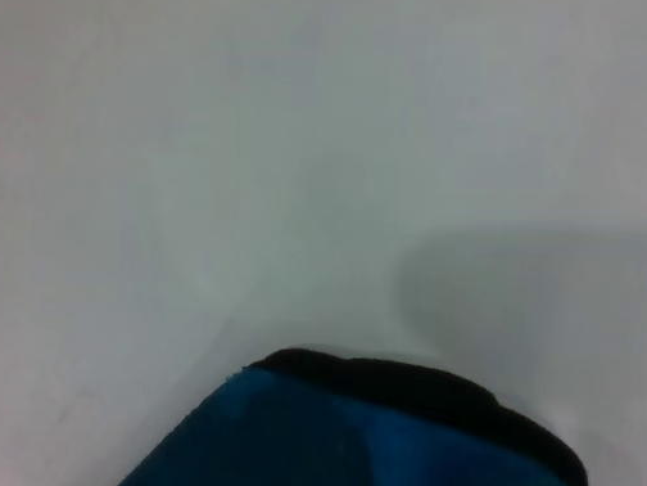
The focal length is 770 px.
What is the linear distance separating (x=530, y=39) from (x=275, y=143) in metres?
0.09

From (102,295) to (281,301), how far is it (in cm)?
4.7

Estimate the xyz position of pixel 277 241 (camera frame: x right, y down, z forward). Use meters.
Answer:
(-0.013, -0.001, 0.214)

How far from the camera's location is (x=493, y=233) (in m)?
0.22

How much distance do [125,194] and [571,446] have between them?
13.6cm

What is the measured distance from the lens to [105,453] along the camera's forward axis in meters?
0.19

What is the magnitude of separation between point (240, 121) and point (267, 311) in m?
0.06

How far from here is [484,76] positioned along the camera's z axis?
238 mm

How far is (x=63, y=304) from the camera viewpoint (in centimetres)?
20.0

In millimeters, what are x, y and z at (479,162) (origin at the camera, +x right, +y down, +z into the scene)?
(45, -23, 229)

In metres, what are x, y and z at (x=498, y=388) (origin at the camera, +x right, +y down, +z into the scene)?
(0.046, 0.039, 0.208)

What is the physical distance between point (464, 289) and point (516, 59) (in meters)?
0.08

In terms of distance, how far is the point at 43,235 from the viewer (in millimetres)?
205

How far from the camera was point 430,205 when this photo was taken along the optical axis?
0.733 ft

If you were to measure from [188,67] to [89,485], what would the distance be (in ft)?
0.39

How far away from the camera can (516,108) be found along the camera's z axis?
0.24 meters

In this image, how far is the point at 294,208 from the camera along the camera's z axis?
0.22m

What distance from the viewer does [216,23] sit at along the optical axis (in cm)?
23.1
